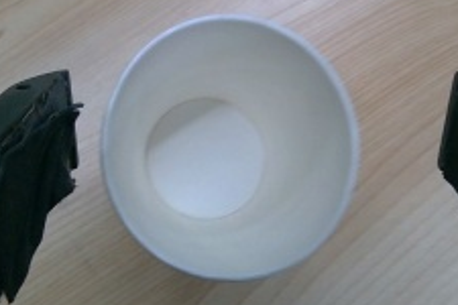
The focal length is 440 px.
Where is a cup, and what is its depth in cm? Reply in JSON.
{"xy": [231, 147], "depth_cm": 20.1}
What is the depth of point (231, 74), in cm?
17.2
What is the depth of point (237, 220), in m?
0.180
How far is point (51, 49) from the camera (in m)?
0.203
